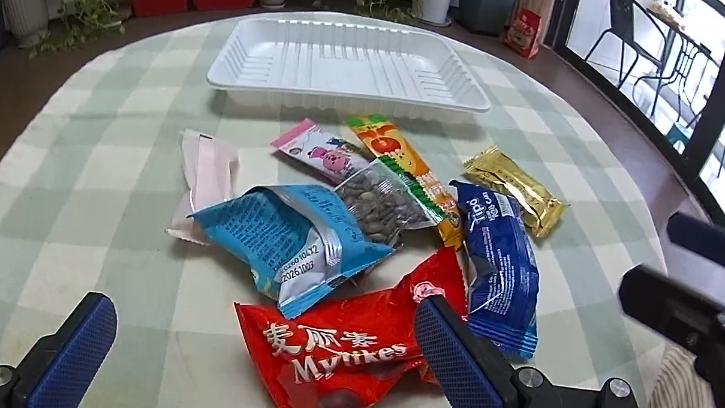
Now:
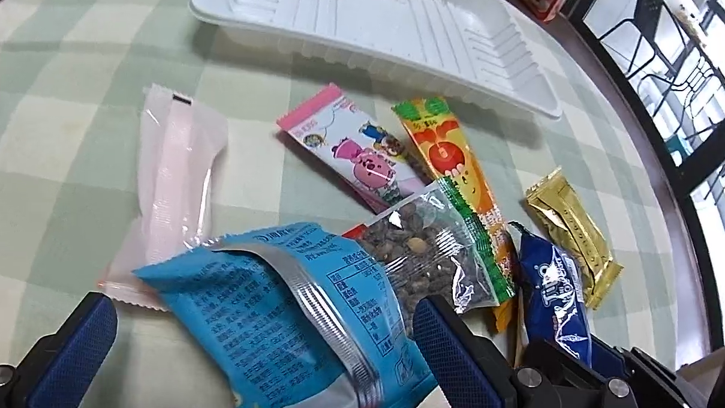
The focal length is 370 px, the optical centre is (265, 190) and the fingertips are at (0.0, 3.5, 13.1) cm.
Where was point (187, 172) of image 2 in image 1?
[215, 170]
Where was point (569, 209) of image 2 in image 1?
[505, 170]
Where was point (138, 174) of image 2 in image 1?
[185, 171]
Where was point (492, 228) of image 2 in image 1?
[427, 184]
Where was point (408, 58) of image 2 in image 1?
[363, 93]
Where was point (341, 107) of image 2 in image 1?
[313, 131]
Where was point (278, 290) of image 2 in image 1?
[272, 204]
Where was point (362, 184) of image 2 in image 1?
[329, 170]
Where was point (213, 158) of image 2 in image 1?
[229, 163]
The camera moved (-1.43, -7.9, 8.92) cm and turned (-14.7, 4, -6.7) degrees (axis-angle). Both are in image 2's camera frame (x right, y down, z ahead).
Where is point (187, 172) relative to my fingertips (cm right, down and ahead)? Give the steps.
In image 1: (215, 170)
Lens distortion: small
Corrected for the turn = (215, 170) rotated by (14.7, -4, 6.7) degrees = (194, 63)
Disparity in y = 63 - 172 = -109 px
Pixels from centre = 63 - 190 = -127 px
Depth = (focal length * move down - pixels from centre * move ahead) / disparity = (370 * (-7.9) - (-127) * 8.92) / (-109) = (-2923 - (-1132.84)) / (-109) = -1790.16 / (-109) = 16.4 cm
Right of the camera = (x - centre x) * depth / focal length = (187 - 265) * 16.4 / 370 = -3.5 cm
Down from the camera = (y - centre y) * depth / focal length = (172 - 190) * 16.4 / 370 = -0.8 cm
Offset = (right, down, depth) - fingertips = (-3.5, -0.8, 16.4) - (0.0, 3.5, 13.1) = (-3.5, -4.3, 3.3) cm
Between the fingers? no
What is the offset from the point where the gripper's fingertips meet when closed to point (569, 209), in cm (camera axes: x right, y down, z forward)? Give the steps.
In image 1: (505, 170)
Lens distortion: large, but it mostly cancels out here
Corrected for the turn = (505, 170) rotated by (14.7, -4, 6.7) degrees = (484, 102)
Disparity in y = 102 - 209 = -107 px
Pixels from centre = 102 - 190 = -88 px
Depth = (focal length * move down - pixels from centre * move ahead) / disparity = (370 * (-7.9) - (-88) * 8.92) / (-107) = (-2923 - (-784.96)) / (-107) = -2138.04 / (-107) = 20.0 cm
Right of the camera ≈ 22.1 cm
Down from the camera ≈ 1.4 cm
Offset = (right, down, depth) - fingertips = (22.1, 1.4, 20.0) - (0.0, 3.5, 13.1) = (22.1, -2.1, 6.9) cm
Between the fingers? no
